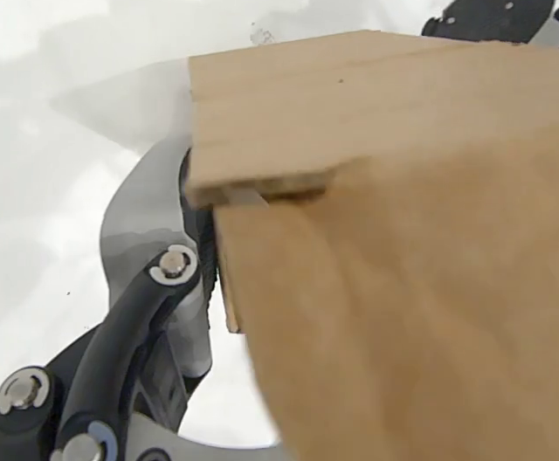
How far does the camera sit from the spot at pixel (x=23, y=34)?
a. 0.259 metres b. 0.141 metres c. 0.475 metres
b
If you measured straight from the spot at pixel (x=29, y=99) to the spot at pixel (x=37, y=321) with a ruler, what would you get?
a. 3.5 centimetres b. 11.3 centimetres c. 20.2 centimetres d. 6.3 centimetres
b
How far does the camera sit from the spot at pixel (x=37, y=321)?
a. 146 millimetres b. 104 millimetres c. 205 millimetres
c
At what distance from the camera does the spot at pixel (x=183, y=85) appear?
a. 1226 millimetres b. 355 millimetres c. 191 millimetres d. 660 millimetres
c
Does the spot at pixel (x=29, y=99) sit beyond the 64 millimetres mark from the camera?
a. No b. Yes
b
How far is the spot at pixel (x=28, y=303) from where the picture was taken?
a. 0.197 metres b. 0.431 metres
a
